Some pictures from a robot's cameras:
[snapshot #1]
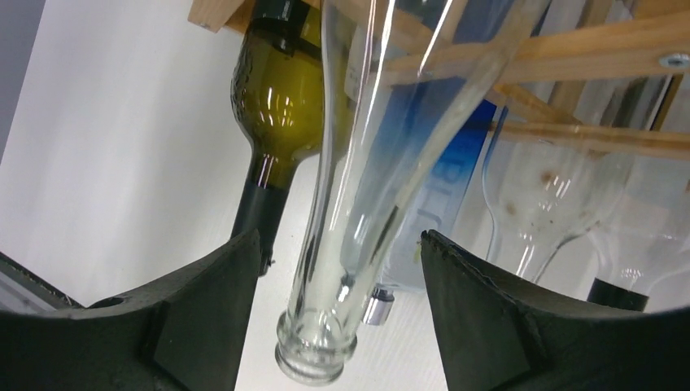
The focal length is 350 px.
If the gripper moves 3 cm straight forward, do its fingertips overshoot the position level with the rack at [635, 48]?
yes
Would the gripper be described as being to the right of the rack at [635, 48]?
no
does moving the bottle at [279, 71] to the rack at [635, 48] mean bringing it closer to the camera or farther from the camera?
closer
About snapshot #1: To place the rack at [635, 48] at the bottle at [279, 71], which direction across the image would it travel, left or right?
left
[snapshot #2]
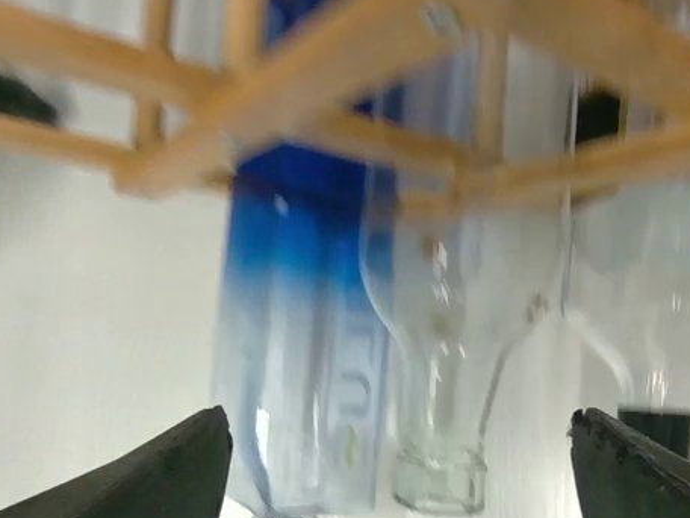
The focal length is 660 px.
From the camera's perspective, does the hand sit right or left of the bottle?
right
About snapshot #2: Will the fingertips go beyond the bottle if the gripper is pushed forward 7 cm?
no
